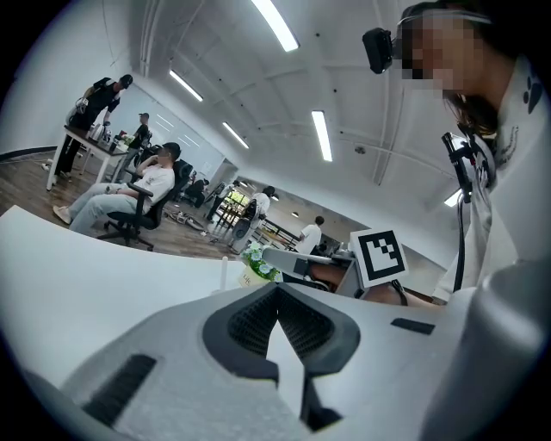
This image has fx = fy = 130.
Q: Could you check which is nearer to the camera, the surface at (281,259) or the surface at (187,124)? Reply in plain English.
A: Out of the surface at (281,259) and the surface at (187,124), closest to the camera is the surface at (281,259).
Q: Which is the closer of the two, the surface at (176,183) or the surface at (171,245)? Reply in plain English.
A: Between the surface at (176,183) and the surface at (171,245), the lens is nearest to the surface at (176,183).
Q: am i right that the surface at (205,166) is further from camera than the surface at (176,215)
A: Yep.
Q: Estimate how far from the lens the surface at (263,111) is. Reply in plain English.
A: The photo places the surface at (263,111) at a depth of 3.25 meters.
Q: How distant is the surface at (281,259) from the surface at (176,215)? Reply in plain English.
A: In the real scene, the surface at (176,215) and the surface at (281,259) are separated by 2.98 meters, point to point.
